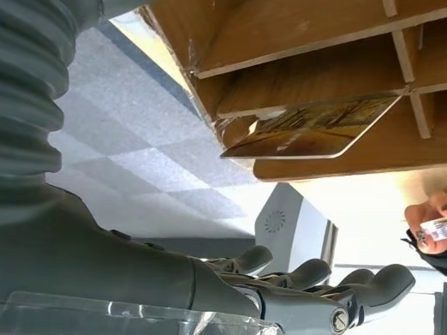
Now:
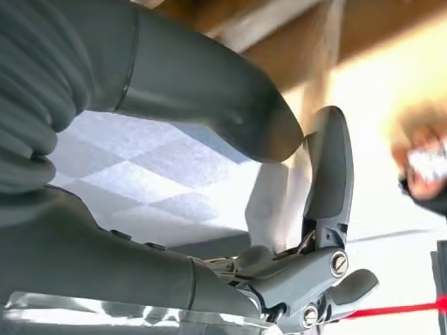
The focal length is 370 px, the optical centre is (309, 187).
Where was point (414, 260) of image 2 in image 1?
[417, 298]
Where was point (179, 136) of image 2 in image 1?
[207, 134]
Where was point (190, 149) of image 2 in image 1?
[215, 148]
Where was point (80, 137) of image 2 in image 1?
[115, 118]
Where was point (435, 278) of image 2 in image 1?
[435, 324]
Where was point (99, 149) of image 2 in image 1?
[130, 132]
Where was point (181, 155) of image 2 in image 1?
[207, 152]
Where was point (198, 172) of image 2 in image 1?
[219, 171]
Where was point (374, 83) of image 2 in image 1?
hidden
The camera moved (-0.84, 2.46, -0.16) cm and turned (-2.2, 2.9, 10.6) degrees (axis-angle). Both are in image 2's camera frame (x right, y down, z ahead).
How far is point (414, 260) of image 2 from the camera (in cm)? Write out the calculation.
In image 1: (417, 298)
Lens distortion: small
Without the rotation = (417, 298) rotated by (2.2, -2.9, -10.6) degrees = (413, 262)
Disparity in y = 262 - 260 = 2 px, too small to triangulate
Depth by eye ≈ 391.8 cm
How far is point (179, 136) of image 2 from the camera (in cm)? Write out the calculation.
In image 1: (207, 134)
Lens distortion: small
Without the rotation = (207, 134) rotated by (2.2, -2.9, -10.6) degrees = (176, 140)
Disparity in y = 140 - 136 = 4 px, too small to triangulate
Depth by eye ≈ 197.4 cm
